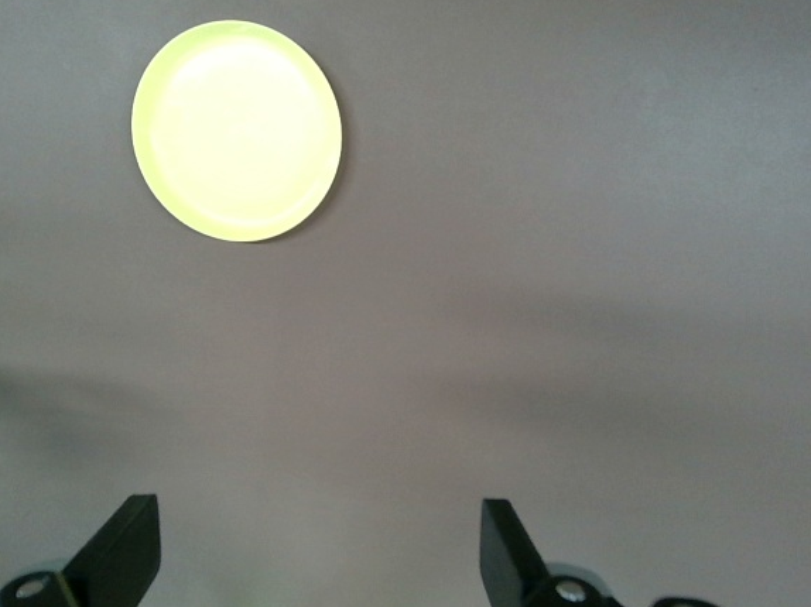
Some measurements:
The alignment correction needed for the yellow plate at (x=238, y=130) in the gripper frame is 0.097 meters left and 0.183 meters up.
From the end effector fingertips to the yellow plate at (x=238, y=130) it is 0.407 meters.
